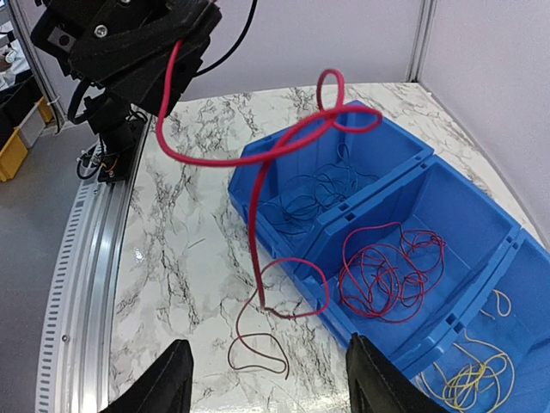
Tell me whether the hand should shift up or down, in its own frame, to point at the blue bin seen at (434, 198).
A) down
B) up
A) down
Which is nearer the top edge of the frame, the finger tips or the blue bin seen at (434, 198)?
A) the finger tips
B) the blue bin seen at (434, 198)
B) the blue bin seen at (434, 198)
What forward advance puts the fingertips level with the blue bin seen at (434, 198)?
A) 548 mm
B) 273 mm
B) 273 mm
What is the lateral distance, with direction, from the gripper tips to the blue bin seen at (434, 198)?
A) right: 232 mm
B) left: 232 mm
A) right: 232 mm
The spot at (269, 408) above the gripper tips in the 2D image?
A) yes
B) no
B) no
